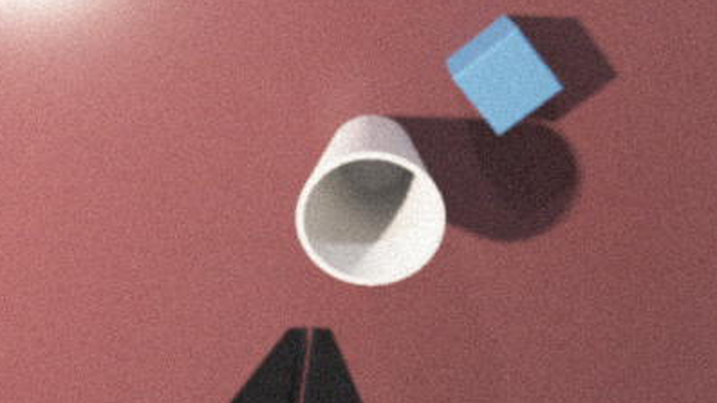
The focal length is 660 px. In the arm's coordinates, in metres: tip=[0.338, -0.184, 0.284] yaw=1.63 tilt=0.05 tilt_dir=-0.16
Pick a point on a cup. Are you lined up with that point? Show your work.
Cup: pixel (371, 205)
Where the gripper would land: (355, 37)
Offset right in the image ≈ 0.013 m
Offset up in the image ≈ -0.106 m
Image right, in the arm's axes = (cos(yaw), sin(yaw)) = (cos(1.63), sin(1.63)) = (-0.059, 0.998)
Image up, in the arm's axes = (-sin(yaw), cos(yaw)) = (-0.998, -0.059)
Move = offset right × image right + offset up × image up = 0.013 × (-0.059, 0.998) + (-0.106) × (-0.998, -0.059) = (0.105, 0.019) m
New position = tip + move = (0.338, -0.184) + (0.105, 0.019) = (0.443, -0.165) m
Length of the move = √(0.105² + 0.019²) = 0.107 m
Lined up (within 0.02 m)? 0.107 ≥ 0.02, so no
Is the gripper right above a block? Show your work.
Block: pixel (502, 74)
Where the gripper would land: (355, 37)
Offset right in the image ≈ 0.087 m
Offset up in the image ≈ -0.010 m
Image right, in the arm's axes = (cos(yaw), sin(yaw)) = (cos(1.63), sin(1.63)) = (-0.059, 0.998)
Image up, in the arm's axes = (-sin(yaw), cos(yaw)) = (-0.998, -0.059)
Move = offset right × image right + offset up × image up = 0.087 × (-0.059, 0.998) + (-0.010) × (-0.998, -0.059) = (0.005, 0.087) m
New position = tip + move = (0.338, -0.184) + (0.005, 0.087) = (0.343, -0.097) m
Length of the move = √(0.005² + 0.087²) = 0.087 m
Lined up (within 0.02 m)? 0.087 ≥ 0.02, so no
